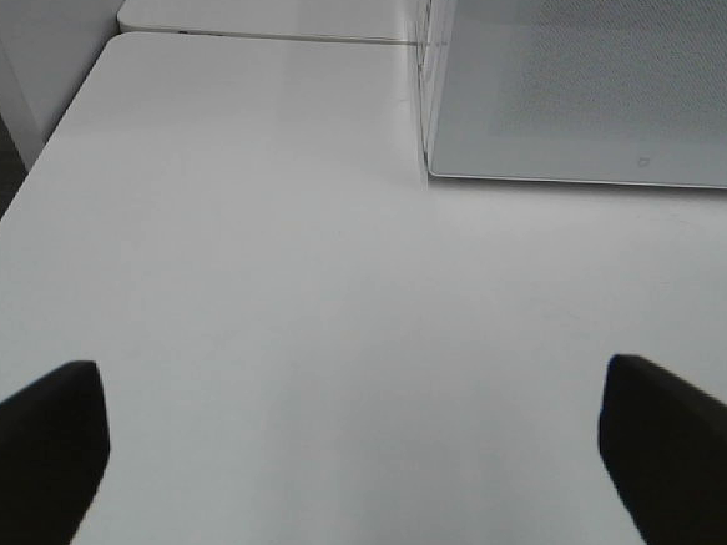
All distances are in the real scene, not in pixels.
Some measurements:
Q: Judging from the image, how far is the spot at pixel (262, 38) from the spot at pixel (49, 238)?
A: Around 32.5 cm
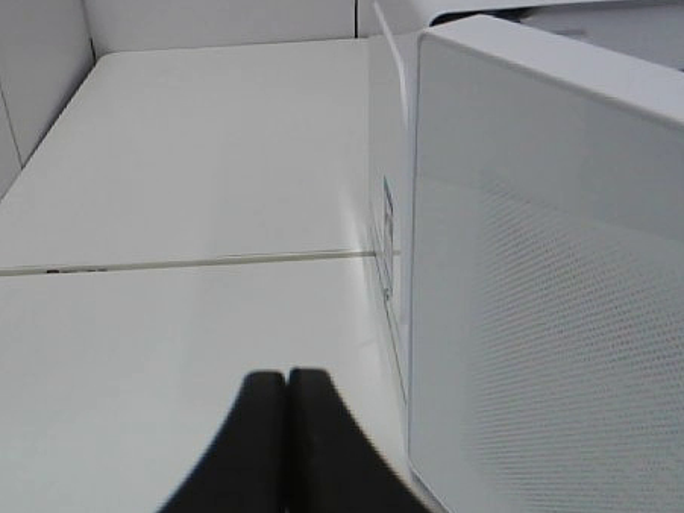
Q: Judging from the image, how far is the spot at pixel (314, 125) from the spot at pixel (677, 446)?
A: Around 60.2 cm
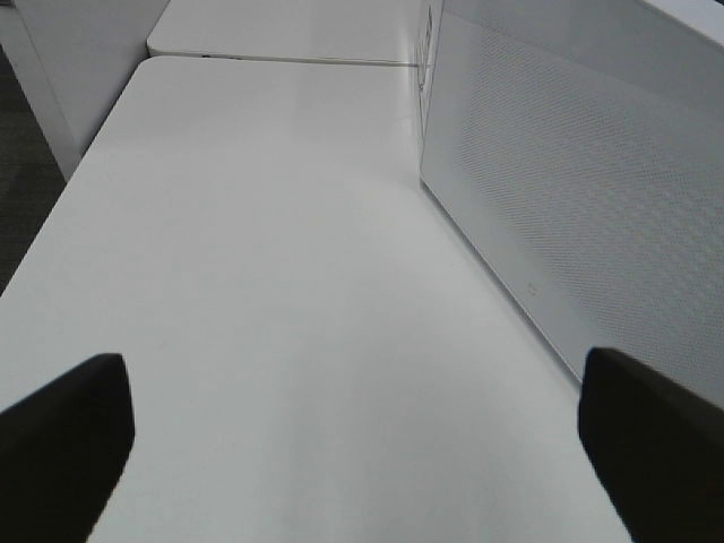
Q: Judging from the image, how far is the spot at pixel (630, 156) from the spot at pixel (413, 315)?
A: Around 19.6 cm
